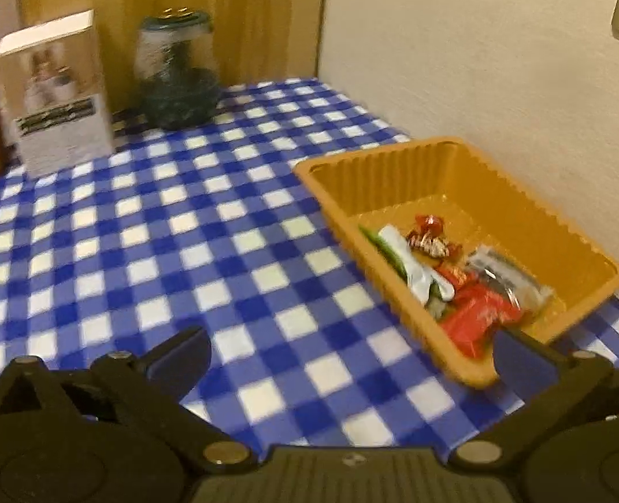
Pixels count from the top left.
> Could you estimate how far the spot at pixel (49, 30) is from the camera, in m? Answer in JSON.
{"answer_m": 0.42}
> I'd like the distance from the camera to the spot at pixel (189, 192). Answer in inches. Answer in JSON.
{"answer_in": 19}
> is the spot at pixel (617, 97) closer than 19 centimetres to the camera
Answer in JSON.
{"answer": false}
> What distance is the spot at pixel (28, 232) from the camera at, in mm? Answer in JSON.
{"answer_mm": 418}
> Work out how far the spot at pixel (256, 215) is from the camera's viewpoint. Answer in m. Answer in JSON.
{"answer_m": 0.46}
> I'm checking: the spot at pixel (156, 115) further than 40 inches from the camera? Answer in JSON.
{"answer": false}
